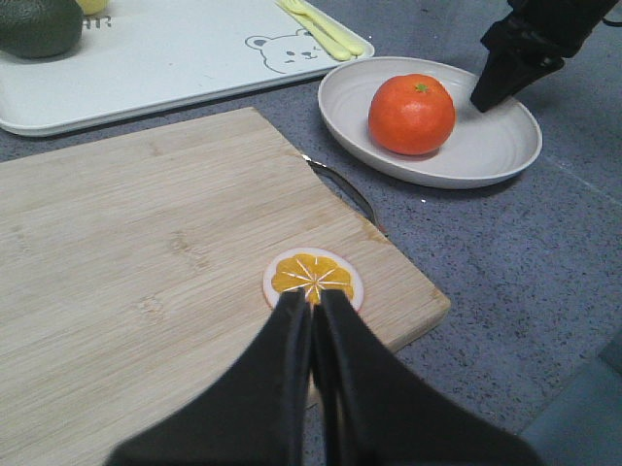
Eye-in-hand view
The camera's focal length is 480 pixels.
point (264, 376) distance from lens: 7.9 cm
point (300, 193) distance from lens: 33.6 cm
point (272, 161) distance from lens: 35.9 cm
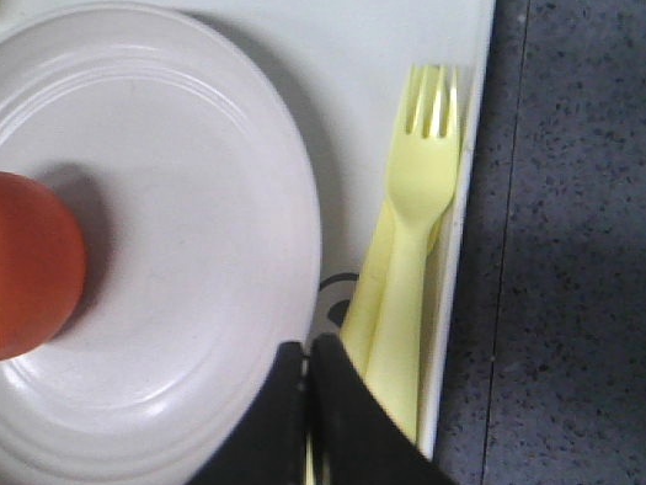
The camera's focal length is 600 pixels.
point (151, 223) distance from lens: 24.4 cm
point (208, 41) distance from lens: 23.9 cm
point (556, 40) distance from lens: 21.8 cm
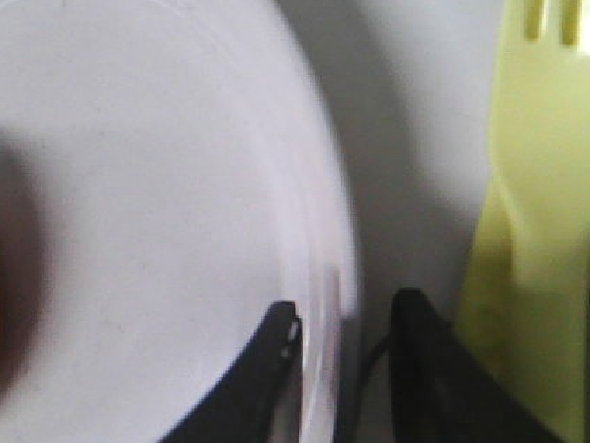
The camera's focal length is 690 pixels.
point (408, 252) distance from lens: 13.7 cm
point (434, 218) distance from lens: 13.4 cm
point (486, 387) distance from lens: 8.4 cm
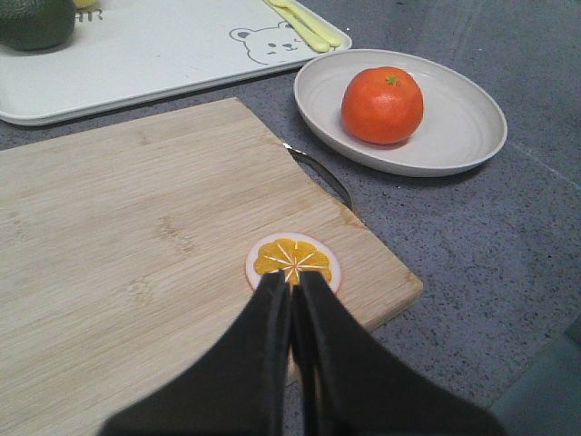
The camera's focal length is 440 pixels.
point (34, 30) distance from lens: 41.6 cm
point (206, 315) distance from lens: 24.5 cm
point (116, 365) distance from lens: 22.1 cm
